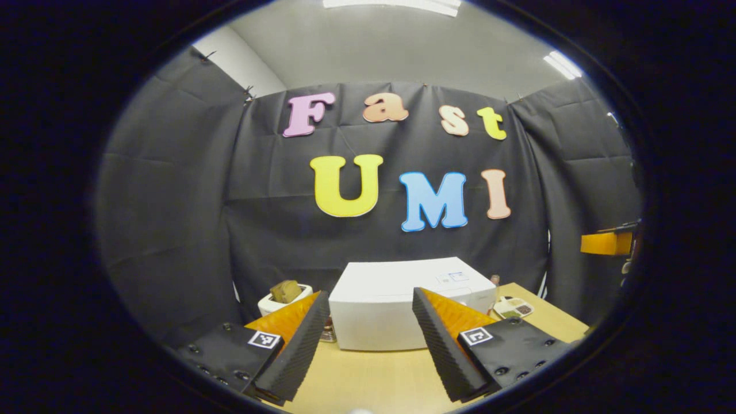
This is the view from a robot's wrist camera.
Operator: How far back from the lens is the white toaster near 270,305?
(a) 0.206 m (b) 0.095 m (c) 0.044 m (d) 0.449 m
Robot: (d)
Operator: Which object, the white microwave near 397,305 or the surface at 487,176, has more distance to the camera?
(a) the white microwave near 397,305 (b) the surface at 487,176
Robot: (b)
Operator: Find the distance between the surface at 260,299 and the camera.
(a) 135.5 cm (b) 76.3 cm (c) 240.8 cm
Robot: (b)
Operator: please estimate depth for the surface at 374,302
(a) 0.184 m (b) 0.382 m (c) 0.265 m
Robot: (b)
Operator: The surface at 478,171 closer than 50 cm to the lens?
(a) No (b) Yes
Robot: (a)
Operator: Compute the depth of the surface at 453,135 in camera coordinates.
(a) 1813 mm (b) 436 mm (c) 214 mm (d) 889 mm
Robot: (d)
